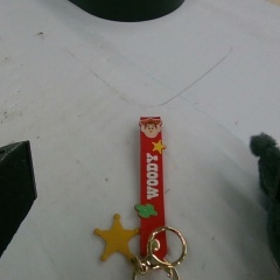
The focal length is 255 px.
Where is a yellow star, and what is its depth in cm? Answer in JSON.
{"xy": [117, 239], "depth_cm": 16.2}
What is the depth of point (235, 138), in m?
0.204
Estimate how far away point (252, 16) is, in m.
0.298
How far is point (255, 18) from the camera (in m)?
0.297
